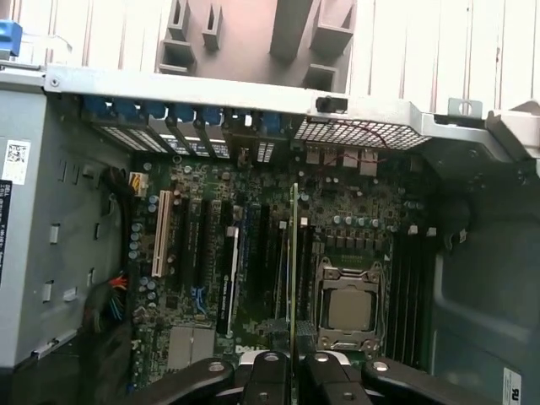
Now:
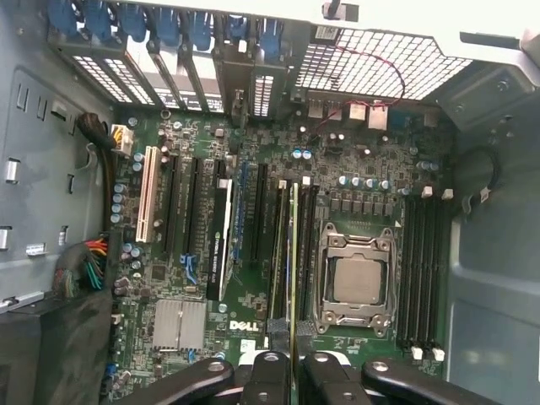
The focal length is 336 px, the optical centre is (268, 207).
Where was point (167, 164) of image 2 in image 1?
[179, 206]
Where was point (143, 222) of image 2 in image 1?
[158, 259]
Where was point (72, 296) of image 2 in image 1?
[99, 331]
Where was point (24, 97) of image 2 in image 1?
[63, 170]
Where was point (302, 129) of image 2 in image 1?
[300, 174]
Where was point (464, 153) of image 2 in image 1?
[447, 195]
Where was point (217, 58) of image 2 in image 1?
[226, 129]
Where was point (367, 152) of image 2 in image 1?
[359, 194]
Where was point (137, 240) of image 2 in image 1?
[153, 275]
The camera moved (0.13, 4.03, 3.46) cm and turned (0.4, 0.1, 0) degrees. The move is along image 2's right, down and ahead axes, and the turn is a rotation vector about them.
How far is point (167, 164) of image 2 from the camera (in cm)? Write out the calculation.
Match in image 1: (179, 206)
Lens distortion: small
Corrected for the turn = (179, 206) rotated by (-0.4, -0.1, 0) degrees = (178, 208)
Parallax in y = 208 - 164 = 44 px
Pixels from centre = 208 - 207 = 1 px
Depth = (focal length * move down - pixels from centre * move ahead) / parallax = (336 * 4.03 - 1 * 3.46) / 44 = (1354.08 - 3.46) / 44 = 1350.62 / 44 = 30.7 cm
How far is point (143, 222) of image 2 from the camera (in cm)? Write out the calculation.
Match in image 1: (158, 259)
Lens distortion: small
Corrected for the turn = (158, 259) rotated by (-0.4, -0.1, 0) degrees = (157, 261)
Parallax in y = 261 - 222 = 39 px
Pixels from centre = 261 - 207 = 54 px
Depth = (focal length * move down - pixels from centre * move ahead) / parallax = (336 * 4.03 - 54 * 3.46) / 39 = (1354.08 - 186.84) / 39 = 1167.24 / 39 = 29.9 cm
